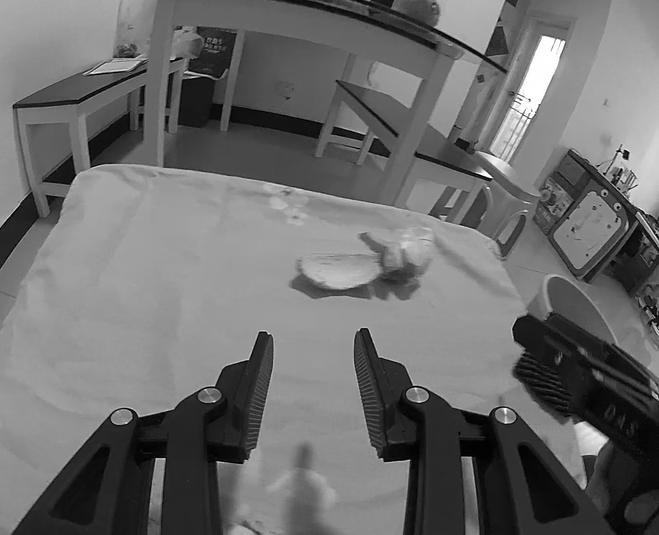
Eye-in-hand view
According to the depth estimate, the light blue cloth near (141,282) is 19.6 centimeters from the camera.
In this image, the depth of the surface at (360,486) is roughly 14.7 centimeters.
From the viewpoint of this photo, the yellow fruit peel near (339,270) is 25.9 centimeters away.
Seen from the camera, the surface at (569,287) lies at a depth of 36.1 centimeters.
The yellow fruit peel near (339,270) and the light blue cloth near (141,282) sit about 16.3 centimeters from each other.
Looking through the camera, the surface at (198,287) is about 21.3 centimeters away.
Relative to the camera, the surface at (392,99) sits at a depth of 133.3 centimeters.
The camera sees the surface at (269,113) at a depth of 162.3 centimeters.
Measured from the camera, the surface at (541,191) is 212.8 centimeters away.
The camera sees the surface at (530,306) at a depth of 33.0 centimeters.
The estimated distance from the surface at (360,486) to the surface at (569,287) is 43.0 centimeters.
